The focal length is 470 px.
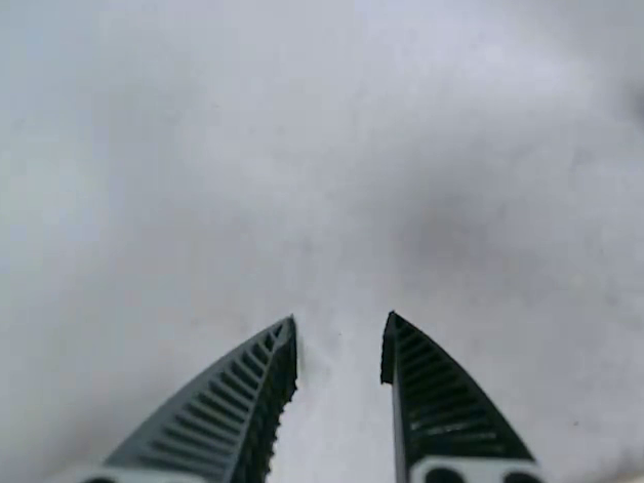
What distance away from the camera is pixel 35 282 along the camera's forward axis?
0.567 ft

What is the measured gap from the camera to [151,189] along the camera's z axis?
0.179 meters

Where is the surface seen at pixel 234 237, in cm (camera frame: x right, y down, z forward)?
(-3.3, -0.2, 17.4)

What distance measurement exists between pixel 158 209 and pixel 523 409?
148 mm

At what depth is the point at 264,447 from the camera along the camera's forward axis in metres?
0.095

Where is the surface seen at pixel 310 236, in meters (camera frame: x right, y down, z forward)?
(-0.004, -0.002, 0.172)

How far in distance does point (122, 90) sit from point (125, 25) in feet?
0.101

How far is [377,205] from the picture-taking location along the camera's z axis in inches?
6.85

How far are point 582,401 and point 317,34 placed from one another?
0.549 ft

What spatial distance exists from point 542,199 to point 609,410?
7.5 centimetres

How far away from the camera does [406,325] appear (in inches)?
4.89

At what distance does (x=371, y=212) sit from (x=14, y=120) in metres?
0.149

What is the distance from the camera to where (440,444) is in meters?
0.085

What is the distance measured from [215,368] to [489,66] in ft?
0.507

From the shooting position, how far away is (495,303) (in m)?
0.166

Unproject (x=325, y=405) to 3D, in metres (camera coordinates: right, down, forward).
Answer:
(0.001, 0.057, 0.162)

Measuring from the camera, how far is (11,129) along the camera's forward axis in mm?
186

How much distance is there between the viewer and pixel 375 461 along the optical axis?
0.159 meters
